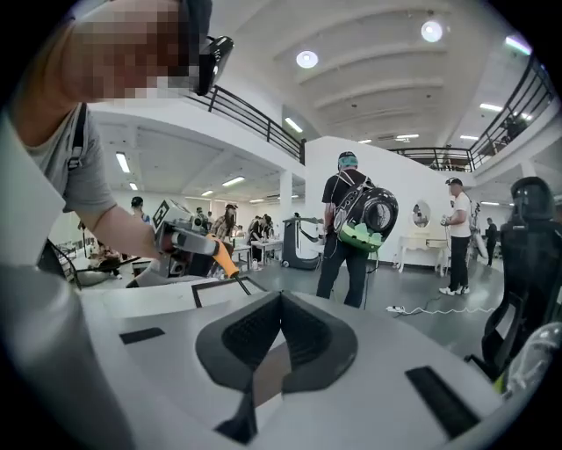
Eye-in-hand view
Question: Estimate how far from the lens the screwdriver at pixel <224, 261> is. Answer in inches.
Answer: About 7.4in.

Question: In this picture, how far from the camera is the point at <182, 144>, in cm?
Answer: About 219.7cm.

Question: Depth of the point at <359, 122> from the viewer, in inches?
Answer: About 197.8in.

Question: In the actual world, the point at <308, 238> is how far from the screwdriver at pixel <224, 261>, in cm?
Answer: About 247.3cm.

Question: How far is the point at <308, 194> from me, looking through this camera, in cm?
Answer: About 399.8cm.

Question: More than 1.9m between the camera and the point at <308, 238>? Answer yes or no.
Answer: Yes.

